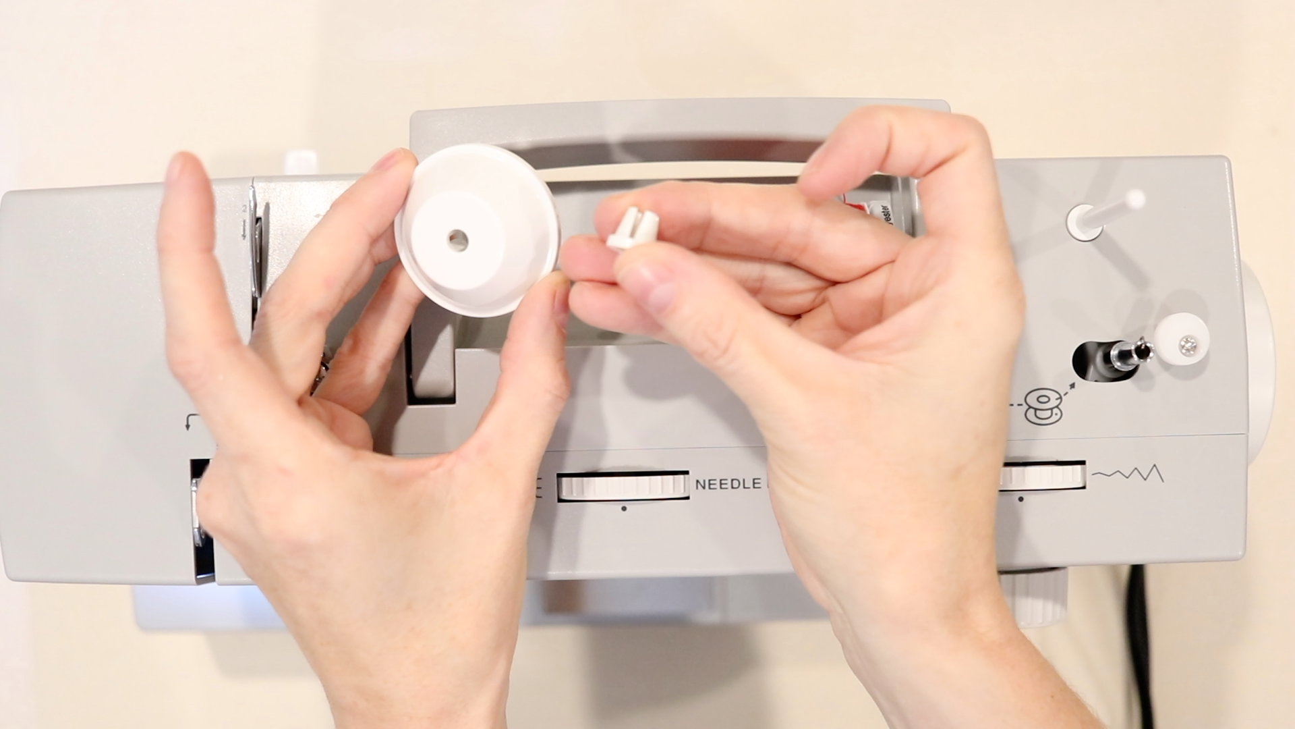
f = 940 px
- width of the white spool pin cap at 477,230? Answer in a sentence.
- The white spool pin cap at 477,230 is approximately 0.040 meters in width.
- Could you tell me how long the machine carrying handle is in the real world? Answer in a sentence.
- Measured end to end, the machine carrying handle is approximately 0.151 meters.
- what depth is the machine carrying handle at
Answer in a sentence.
- From where the picture was taken, the machine carrying handle is about 0.264 meters away.
- Now find how far the machine carrying handle at 647,130 is from the white spool pin cap at 477,230. Answer in a sentence.
- The direct distance between the white spool pin cap at 477,230 and the machine carrying handle at 647,130 works out to 0.062 meters.
